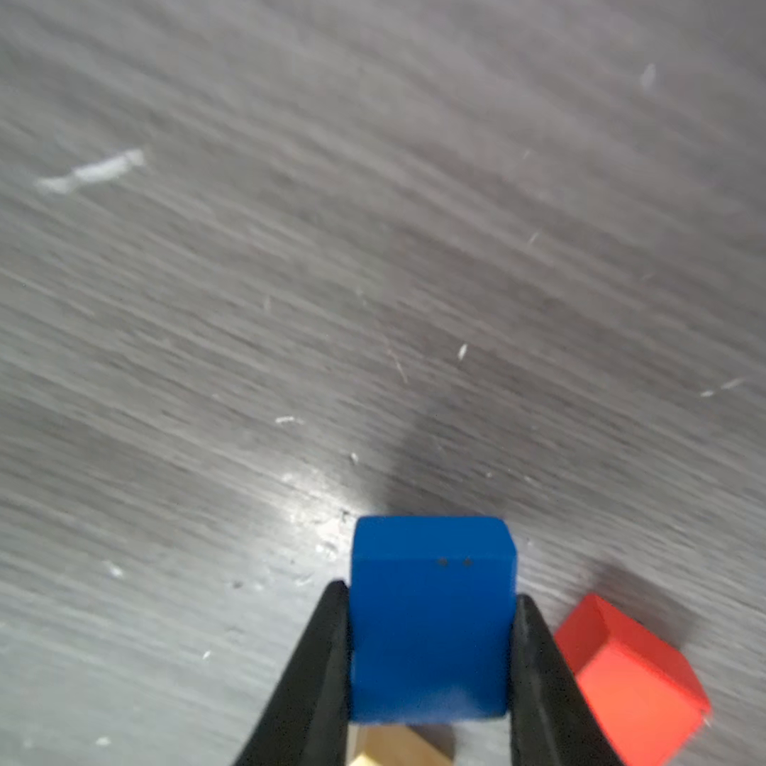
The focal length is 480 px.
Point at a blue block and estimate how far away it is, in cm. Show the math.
Pixel: (433, 569)
Endpoints: (350, 620), (511, 620)
Apparent span = 511 − 350 = 161 px
True span ≈ 2.7 cm
Depth = focal length × true span / apparent span = 480 × 2.7 / 161 = 8.0 cm
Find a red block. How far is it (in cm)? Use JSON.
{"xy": [637, 679], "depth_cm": 10.2}
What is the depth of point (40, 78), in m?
0.10
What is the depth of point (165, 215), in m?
0.10
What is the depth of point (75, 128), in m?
0.10
